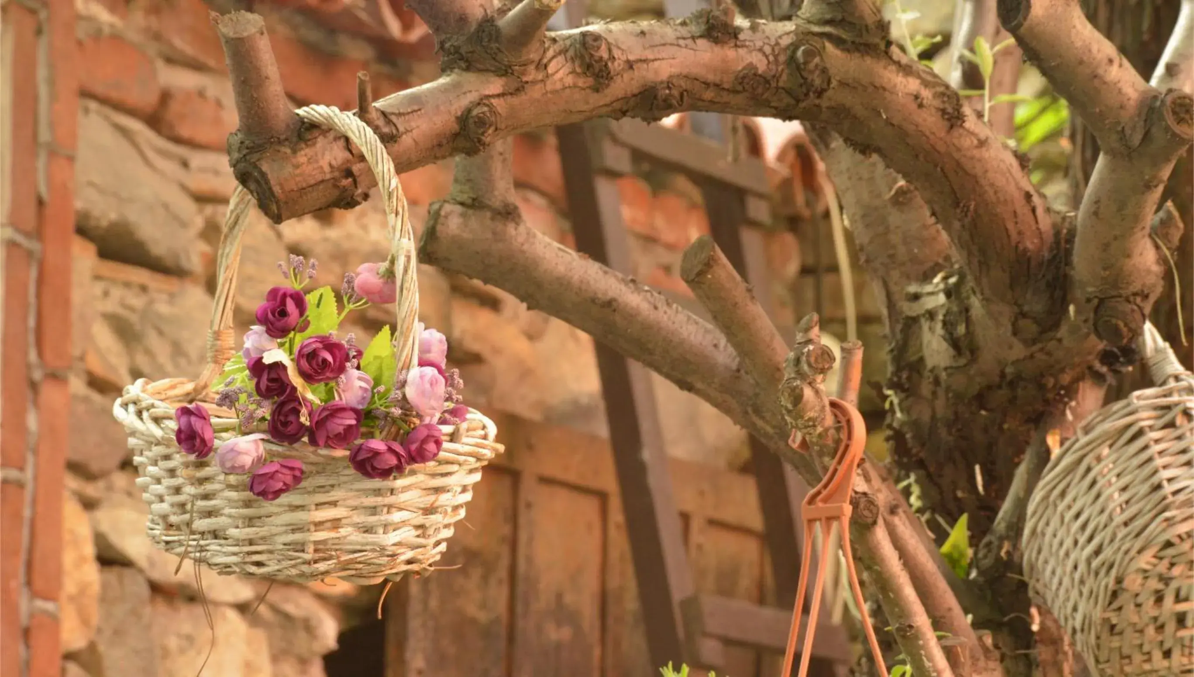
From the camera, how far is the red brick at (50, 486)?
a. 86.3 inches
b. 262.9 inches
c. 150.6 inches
a.
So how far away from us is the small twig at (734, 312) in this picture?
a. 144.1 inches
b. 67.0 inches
b.
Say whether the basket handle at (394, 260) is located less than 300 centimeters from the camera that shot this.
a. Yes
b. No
a.
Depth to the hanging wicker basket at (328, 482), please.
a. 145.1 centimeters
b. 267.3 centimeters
a.
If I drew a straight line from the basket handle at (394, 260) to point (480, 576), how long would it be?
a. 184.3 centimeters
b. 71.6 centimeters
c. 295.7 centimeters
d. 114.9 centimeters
d.
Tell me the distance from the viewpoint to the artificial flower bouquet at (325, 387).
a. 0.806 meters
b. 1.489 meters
b.
